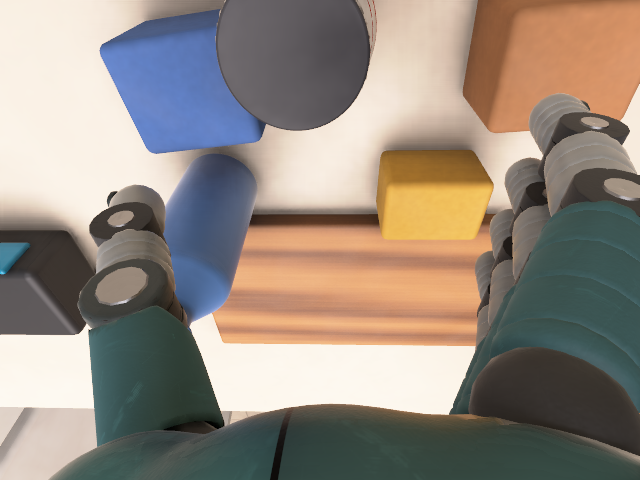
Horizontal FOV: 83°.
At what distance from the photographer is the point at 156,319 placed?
0.295 feet

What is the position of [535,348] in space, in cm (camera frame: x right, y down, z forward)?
(2.8, 1.4, 4.7)

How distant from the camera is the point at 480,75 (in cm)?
20.4

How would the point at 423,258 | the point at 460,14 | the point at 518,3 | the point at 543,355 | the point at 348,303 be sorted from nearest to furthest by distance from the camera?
the point at 543,355 → the point at 518,3 → the point at 460,14 → the point at 423,258 → the point at 348,303

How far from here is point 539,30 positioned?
0.163m

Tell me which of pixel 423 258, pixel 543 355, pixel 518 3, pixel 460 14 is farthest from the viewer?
pixel 423 258

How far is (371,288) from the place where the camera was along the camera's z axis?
347 mm

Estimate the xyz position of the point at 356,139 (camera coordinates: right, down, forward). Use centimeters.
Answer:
(2.7, -7.4, 26.5)

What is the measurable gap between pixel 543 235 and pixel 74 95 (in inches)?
11.65

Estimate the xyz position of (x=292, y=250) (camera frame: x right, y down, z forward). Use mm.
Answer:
(-24, 9, 317)

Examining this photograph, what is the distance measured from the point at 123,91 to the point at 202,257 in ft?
0.312

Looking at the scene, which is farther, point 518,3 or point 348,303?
point 348,303

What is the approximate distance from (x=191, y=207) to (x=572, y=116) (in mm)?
192

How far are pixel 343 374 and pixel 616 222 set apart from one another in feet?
1.550

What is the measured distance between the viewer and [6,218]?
1.066 ft

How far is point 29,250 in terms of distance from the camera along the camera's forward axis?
0.305 meters

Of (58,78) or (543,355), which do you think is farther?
(58,78)

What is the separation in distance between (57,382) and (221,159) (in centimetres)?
49.7

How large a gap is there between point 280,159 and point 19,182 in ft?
0.723

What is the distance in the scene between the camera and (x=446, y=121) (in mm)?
254

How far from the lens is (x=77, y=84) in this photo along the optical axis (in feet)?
0.801

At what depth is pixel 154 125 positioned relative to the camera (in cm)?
19.9

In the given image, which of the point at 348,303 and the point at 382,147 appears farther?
the point at 348,303
